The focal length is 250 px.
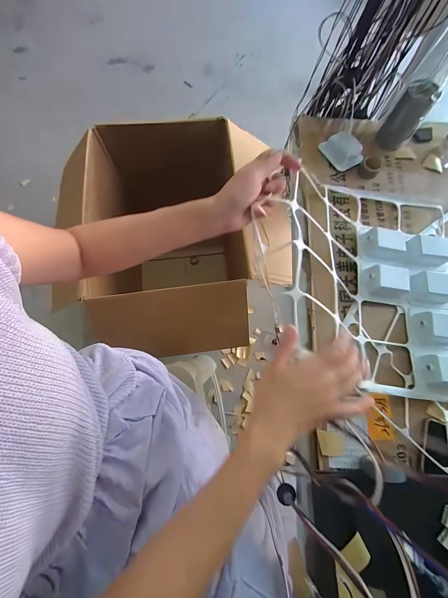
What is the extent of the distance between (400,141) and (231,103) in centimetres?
137.5

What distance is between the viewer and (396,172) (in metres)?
0.502

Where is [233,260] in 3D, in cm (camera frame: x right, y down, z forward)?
(4.2, -17.4, 113.5)

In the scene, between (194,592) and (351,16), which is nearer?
(194,592)

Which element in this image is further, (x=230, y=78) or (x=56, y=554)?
(x=230, y=78)

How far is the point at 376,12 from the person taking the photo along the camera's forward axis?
1.294ft

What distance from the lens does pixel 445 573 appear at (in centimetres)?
30.7

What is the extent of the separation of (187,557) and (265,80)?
2321 mm

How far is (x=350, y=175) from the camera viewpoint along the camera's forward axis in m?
0.503

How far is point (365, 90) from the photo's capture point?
19.81 inches

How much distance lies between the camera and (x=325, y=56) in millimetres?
457

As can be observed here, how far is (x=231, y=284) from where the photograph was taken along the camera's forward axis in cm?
59.3

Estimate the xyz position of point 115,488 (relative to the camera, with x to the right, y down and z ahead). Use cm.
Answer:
(-13.3, 23.3, 30.9)

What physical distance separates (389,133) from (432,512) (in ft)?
2.086

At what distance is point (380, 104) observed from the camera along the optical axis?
54.1cm

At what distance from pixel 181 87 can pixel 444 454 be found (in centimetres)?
191.2

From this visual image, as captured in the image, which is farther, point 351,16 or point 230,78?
point 230,78

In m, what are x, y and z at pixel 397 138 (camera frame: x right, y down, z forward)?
(0.343, -0.317, 0.496)

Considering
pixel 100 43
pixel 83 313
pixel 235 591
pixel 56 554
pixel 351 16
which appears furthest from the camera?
pixel 100 43

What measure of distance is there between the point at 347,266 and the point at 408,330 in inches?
5.57

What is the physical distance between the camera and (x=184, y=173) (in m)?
0.847

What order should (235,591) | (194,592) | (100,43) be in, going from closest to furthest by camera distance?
(194,592), (235,591), (100,43)
